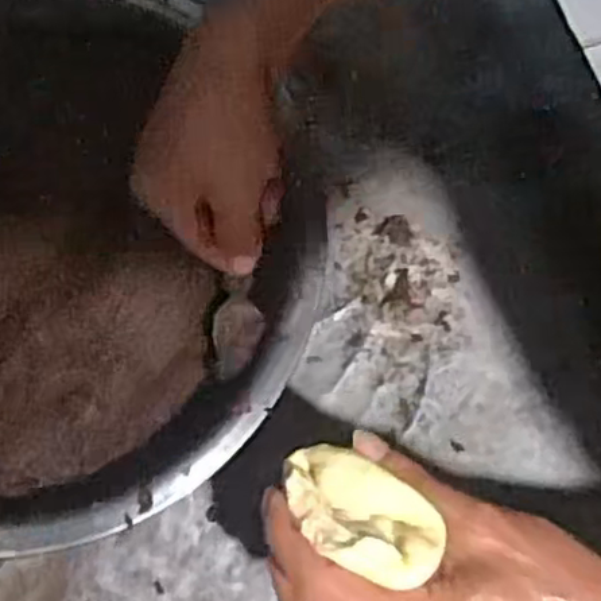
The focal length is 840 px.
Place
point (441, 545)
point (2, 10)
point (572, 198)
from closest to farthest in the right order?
point (441, 545)
point (2, 10)
point (572, 198)

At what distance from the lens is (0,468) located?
1.565ft

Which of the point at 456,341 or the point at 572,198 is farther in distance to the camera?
the point at 572,198

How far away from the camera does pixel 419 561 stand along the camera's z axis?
365 millimetres

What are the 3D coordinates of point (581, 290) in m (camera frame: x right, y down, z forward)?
(0.204, -0.010, 0.661)

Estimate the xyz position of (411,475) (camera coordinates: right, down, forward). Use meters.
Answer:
(0.047, 0.076, 0.390)

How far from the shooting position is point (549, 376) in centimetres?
64.4

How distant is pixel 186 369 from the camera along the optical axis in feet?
1.635

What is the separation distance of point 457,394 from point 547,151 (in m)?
0.214

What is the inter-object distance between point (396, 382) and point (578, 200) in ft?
0.692

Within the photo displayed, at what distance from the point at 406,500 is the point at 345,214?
0.271 meters

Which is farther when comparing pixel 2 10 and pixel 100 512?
pixel 2 10

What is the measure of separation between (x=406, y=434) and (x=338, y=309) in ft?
0.304

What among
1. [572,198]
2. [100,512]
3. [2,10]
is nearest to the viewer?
[100,512]

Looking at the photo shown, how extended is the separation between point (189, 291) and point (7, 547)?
0.177 m

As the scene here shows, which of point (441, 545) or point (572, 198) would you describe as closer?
point (441, 545)

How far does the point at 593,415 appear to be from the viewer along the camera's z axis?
63.3 centimetres

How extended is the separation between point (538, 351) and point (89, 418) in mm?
336

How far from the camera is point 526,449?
22.91 inches

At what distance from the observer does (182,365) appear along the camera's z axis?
1.636 feet

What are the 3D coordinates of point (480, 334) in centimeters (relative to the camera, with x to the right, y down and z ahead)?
(11.9, 2.2, 60.1)

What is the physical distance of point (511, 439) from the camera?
584 mm

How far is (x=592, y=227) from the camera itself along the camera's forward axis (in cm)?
66.7
